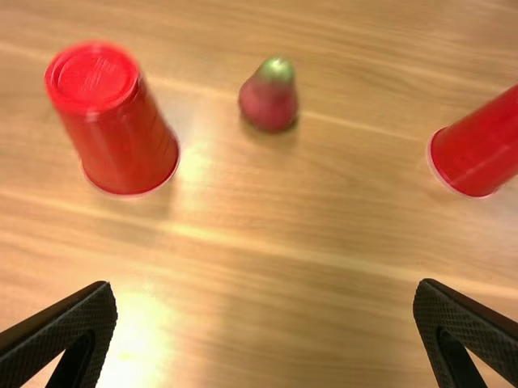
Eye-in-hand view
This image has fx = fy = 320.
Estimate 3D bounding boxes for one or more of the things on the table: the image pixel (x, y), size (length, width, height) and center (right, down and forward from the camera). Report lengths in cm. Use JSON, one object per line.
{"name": "red plastic cup", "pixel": [123, 143], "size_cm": [7.6, 7.2, 11.2], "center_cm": [-11.6, -4.9, 26.4]}
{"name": "red green toy fruit", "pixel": [269, 99], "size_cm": [5.7, 3.7, 7.9], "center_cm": [1.1, -9.1, 31.5]}

